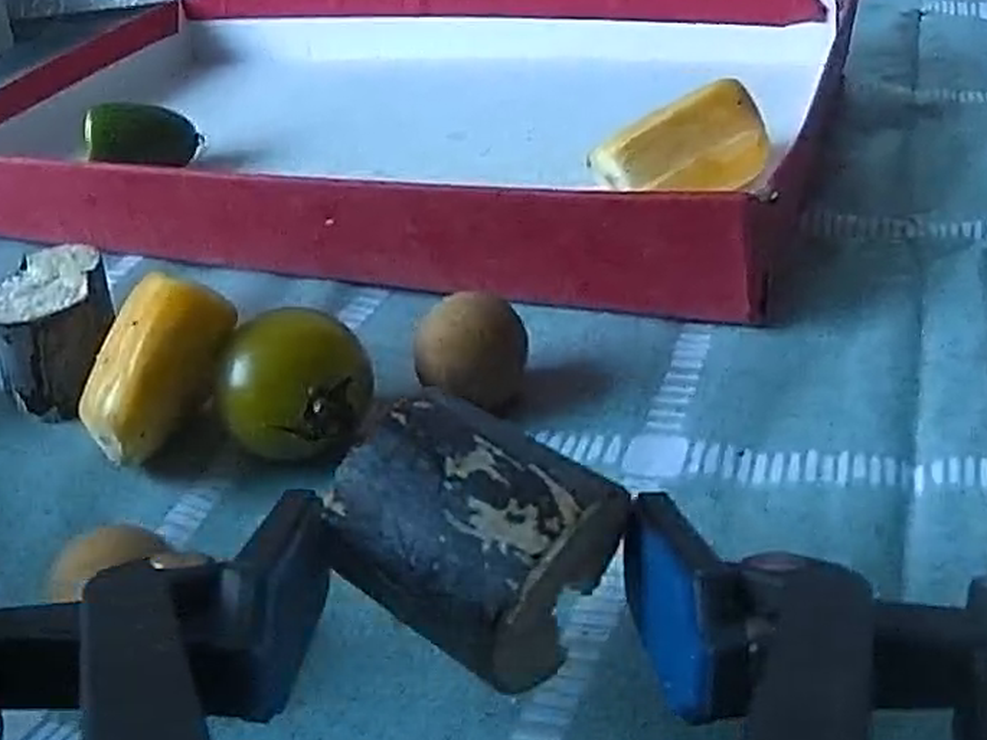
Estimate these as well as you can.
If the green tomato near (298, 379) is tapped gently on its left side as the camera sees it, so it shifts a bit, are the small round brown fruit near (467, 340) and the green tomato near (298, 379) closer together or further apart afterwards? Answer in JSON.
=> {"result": "closer together"}
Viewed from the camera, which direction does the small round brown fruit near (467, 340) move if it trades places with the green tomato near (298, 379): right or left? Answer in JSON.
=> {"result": "left"}
